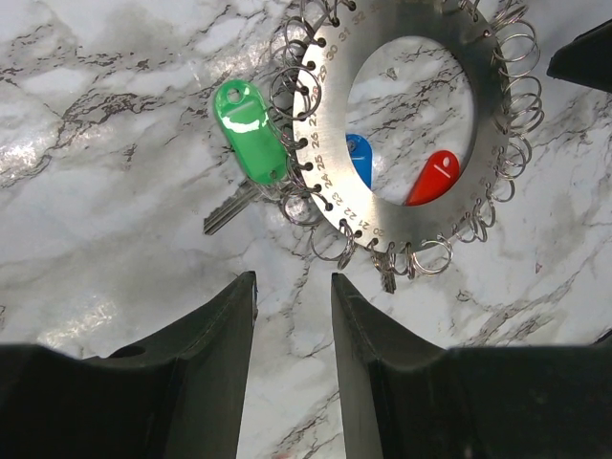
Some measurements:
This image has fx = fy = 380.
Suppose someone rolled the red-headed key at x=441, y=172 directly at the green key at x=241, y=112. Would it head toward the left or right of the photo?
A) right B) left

B

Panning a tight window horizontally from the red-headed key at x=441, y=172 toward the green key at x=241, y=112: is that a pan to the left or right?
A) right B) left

B

